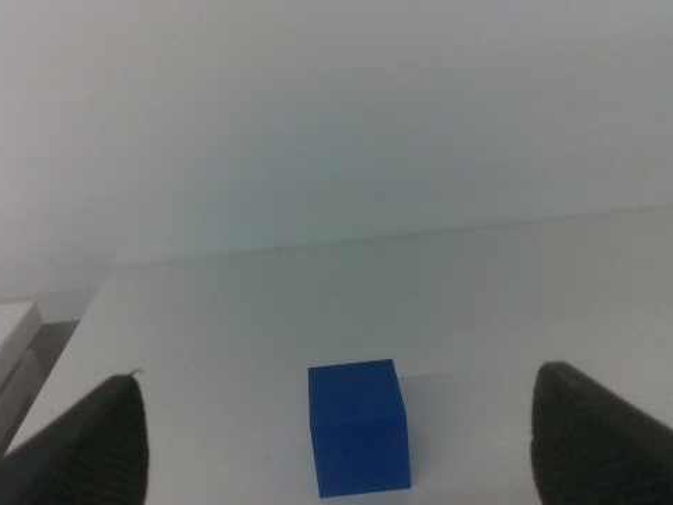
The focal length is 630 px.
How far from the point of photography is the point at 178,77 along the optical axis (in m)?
0.575

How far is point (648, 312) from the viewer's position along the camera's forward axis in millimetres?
477

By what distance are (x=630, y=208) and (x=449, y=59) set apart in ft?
0.801

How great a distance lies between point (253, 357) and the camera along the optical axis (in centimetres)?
47.8

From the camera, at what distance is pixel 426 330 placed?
19.13 inches

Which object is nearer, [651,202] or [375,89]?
[375,89]

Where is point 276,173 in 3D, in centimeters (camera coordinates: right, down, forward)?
(-5.8, -7.7, 61.8)

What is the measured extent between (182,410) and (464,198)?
0.352m

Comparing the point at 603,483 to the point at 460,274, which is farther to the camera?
the point at 460,274

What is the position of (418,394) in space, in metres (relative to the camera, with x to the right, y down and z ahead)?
(0.054, 0.094, 0.418)

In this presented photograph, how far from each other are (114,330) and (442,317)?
0.902ft

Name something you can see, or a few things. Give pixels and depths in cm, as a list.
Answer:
- blue cube [356, 427]: 31.8 cm

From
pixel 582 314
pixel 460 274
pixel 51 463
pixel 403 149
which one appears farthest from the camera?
pixel 403 149

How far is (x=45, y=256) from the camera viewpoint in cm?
64.5

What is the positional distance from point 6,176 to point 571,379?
62.2 centimetres

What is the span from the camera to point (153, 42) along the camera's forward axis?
1.842 feet

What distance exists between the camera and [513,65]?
584mm

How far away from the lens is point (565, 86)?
594mm
